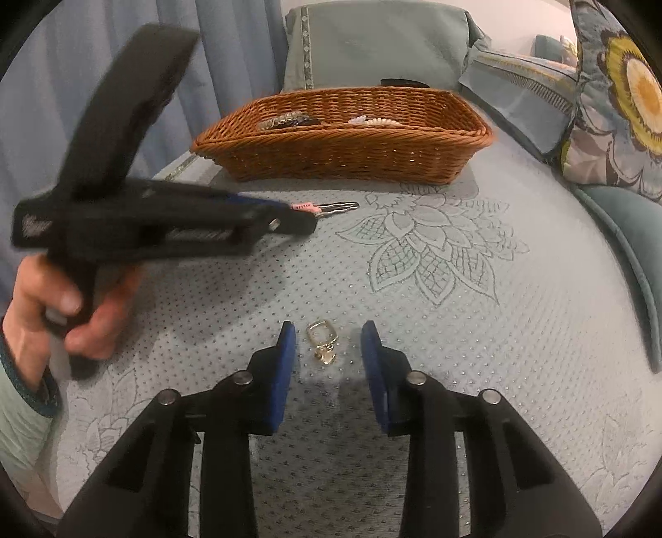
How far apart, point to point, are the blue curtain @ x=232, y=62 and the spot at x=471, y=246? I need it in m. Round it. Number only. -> 0.90
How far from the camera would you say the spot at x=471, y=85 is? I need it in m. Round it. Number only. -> 0.62
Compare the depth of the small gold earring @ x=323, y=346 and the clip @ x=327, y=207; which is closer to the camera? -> small gold earring
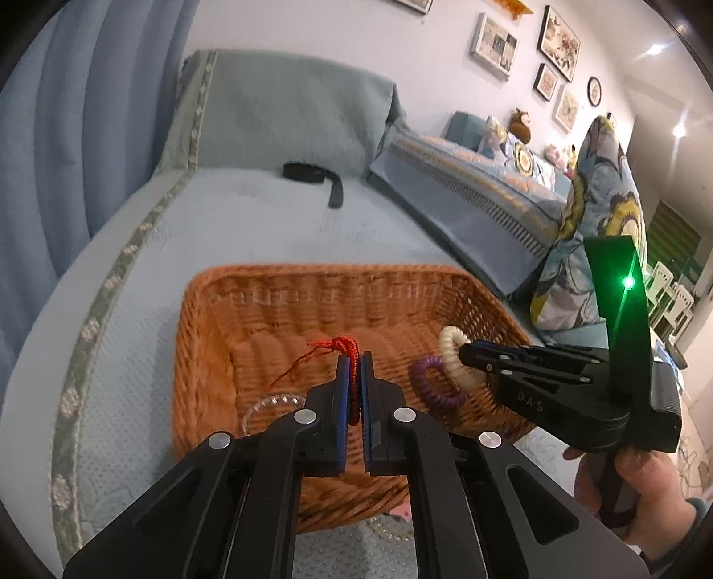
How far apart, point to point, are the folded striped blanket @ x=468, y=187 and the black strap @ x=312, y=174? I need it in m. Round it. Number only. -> 0.45
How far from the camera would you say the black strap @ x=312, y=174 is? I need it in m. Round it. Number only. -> 0.76
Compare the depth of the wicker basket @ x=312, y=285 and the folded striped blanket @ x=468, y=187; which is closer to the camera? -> wicker basket
